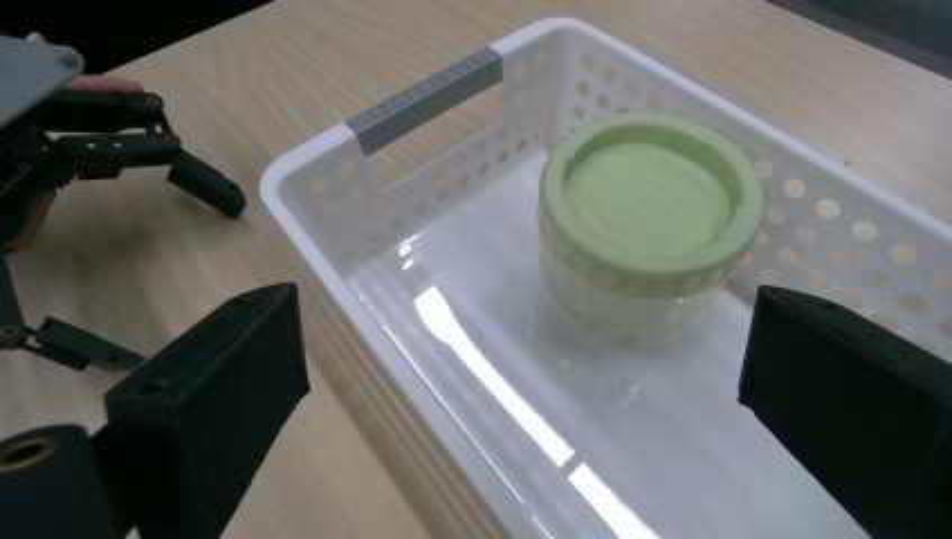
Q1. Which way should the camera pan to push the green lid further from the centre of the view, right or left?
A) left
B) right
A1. A

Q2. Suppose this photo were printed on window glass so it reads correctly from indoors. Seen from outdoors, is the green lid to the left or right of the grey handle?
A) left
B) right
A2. A

